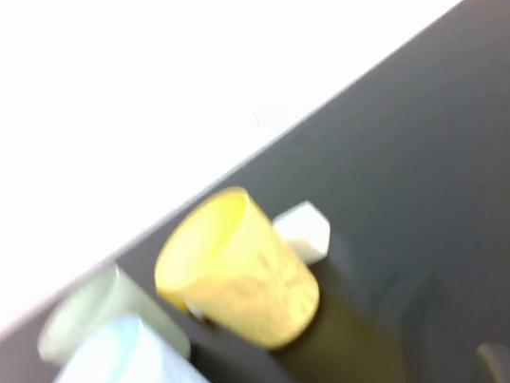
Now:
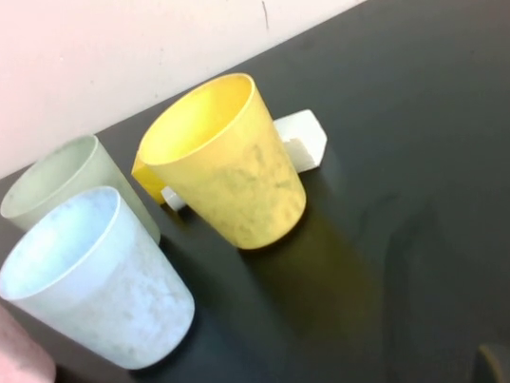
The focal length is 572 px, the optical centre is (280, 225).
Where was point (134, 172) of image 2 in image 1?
[157, 288]
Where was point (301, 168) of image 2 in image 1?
[309, 262]
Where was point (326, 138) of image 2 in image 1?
[329, 226]
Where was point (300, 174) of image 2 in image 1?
[309, 266]
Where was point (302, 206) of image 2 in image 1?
[316, 296]
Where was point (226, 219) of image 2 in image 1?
[245, 323]
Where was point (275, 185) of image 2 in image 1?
[286, 284]
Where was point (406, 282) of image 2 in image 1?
[422, 361]
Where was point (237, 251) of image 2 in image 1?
[262, 351]
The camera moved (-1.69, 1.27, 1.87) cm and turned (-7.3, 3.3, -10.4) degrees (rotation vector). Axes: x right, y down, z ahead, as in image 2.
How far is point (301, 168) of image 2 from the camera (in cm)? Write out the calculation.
Match in image 1: (309, 262)
Lens distortion: small
Without the rotation = (309, 262) rotated by (7.3, -3.3, 10.4) degrees = (276, 191)
Parallax in x = 276 - 301 = -25 px
Pixels from centre = 276 - 280 = -4 px
Depth = (focal length · move right - pixels from centre · move ahead) / parallax = (572 · (-1.69) - (-4) · 1.87) / (-25) = (-966.68 - (-7.48)) / (-25) = -959.2 / (-25) = 38.4 cm
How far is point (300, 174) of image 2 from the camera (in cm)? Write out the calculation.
Match in image 1: (309, 266)
Lens distortion: small
Without the rotation = (309, 266) rotated by (7.3, -3.3, 10.4) degrees = (275, 195)
Parallax in x = 275 - 300 = -25 px
Pixels from centre = 275 - 280 = -5 px
Depth = (focal length · move right - pixels from centre · move ahead) / parallax = (572 · (-1.69) - (-5) · 1.87) / (-25) = (-966.68 - (-9.35)) / (-25) = -957.33 / (-25) = 38.3 cm
